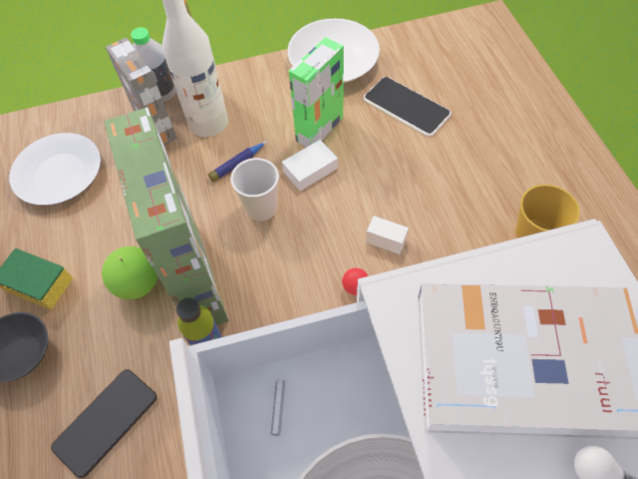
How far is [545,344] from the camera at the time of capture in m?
0.467

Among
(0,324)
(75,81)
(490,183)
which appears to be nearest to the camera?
(0,324)

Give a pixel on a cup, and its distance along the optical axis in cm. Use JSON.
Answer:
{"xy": [256, 183], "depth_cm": 96.8}

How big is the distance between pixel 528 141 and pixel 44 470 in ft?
3.079

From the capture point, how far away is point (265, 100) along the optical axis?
3.647ft

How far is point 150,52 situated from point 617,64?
2.008 metres

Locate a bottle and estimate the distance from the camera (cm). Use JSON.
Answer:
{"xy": [195, 322], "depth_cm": 75.4}

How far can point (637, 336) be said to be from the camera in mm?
468

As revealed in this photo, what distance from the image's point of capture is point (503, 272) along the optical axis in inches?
21.01

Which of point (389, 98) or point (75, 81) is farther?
point (75, 81)

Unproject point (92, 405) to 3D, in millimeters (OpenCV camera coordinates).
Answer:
(-322, 236, 813)

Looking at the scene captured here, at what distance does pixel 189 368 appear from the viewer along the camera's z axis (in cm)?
52.2

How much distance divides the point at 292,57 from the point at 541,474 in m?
0.898

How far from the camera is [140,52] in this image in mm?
1025

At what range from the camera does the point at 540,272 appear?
53.2 cm

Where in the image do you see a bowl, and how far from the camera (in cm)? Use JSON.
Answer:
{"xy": [343, 33], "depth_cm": 117.2}

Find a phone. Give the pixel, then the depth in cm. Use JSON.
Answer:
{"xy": [103, 423], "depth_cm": 80.0}

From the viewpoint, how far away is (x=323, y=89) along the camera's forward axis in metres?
0.956

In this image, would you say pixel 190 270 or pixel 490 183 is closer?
pixel 190 270

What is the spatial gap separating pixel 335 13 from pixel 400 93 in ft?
5.219

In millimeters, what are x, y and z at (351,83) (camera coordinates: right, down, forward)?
(64, -308, 1127)
